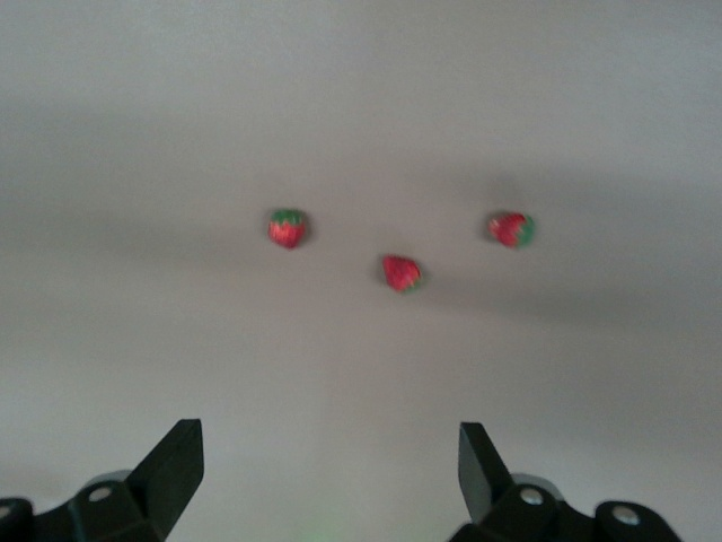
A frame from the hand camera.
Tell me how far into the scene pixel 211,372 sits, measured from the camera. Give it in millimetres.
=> 472
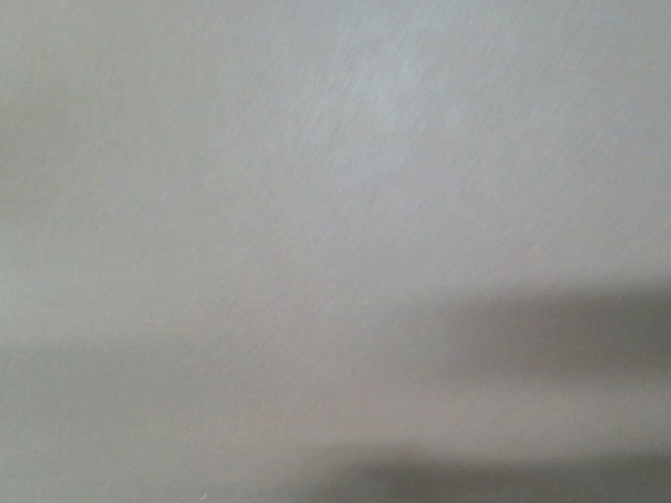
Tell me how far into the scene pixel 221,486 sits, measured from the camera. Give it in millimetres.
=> 251
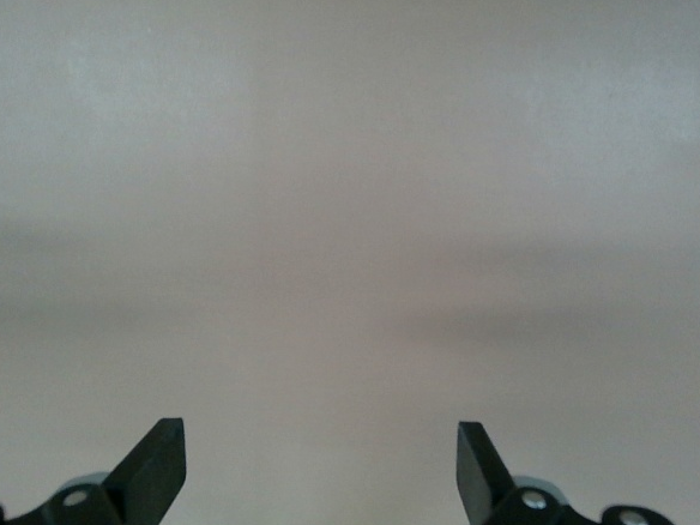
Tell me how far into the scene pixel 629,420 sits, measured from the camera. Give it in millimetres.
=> 592
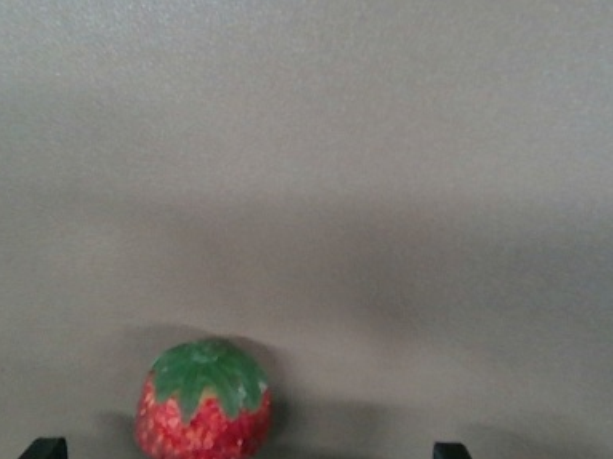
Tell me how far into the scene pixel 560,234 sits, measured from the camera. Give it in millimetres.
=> 153
